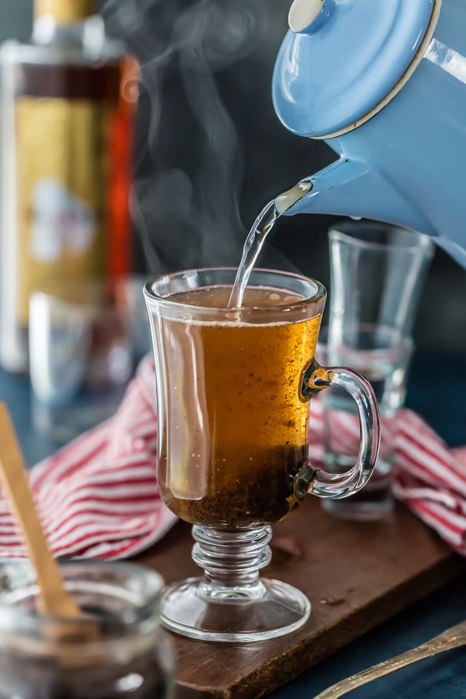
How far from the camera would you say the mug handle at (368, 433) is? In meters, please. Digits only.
0.671
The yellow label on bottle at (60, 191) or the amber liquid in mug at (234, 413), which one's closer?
amber liquid in mug
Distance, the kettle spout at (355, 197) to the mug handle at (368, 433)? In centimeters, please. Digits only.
9.6
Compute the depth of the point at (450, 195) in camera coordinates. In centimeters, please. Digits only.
67.0
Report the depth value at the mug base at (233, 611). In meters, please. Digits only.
0.684
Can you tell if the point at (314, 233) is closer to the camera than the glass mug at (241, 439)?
No
